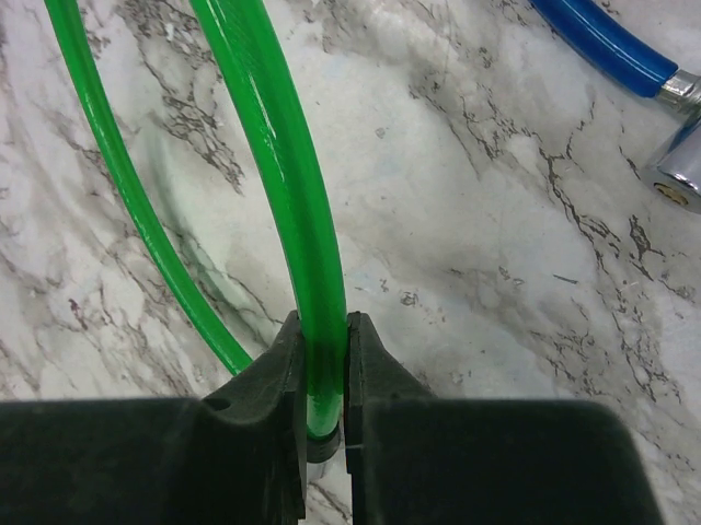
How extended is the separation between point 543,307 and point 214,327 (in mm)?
157

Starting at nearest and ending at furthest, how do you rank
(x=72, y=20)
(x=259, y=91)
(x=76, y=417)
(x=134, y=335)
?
1. (x=76, y=417)
2. (x=259, y=91)
3. (x=72, y=20)
4. (x=134, y=335)

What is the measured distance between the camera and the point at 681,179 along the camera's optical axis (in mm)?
126

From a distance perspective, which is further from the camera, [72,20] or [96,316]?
[96,316]

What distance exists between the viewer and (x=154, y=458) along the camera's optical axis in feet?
0.11

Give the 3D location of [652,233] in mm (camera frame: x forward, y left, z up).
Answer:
(154, -108, 12)

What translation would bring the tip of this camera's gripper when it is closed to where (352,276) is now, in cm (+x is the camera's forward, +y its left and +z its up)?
(5.7, -0.5, 1.4)

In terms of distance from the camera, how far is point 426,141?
18.0 cm

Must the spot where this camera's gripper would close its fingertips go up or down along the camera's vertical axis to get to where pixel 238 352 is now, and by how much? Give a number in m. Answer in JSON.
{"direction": "down", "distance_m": 0.025}

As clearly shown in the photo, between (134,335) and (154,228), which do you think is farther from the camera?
(134,335)

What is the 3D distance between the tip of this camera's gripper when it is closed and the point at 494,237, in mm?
76

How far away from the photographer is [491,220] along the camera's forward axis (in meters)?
0.18

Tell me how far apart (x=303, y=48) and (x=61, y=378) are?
0.30 meters

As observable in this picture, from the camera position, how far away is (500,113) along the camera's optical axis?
0.548ft

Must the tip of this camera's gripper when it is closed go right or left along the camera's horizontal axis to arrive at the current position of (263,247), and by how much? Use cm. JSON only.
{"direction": "left", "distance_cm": 4.1}

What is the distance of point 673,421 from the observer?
0.16 metres

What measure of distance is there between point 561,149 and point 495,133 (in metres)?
0.03

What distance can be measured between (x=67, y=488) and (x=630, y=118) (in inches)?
7.15

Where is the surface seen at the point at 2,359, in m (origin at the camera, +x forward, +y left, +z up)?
(0.353, 0.292, -0.078)

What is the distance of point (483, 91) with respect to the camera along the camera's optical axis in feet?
0.55

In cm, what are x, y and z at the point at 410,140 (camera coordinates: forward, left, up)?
(18.3, -2.4, 5.3)

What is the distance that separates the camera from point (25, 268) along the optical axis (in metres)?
0.32

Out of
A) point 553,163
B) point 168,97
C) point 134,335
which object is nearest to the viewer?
point 553,163

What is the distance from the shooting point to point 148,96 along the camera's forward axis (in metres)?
0.24

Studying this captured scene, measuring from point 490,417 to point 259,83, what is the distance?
73 mm

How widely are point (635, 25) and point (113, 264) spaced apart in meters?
0.29

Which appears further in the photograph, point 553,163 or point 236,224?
point 236,224
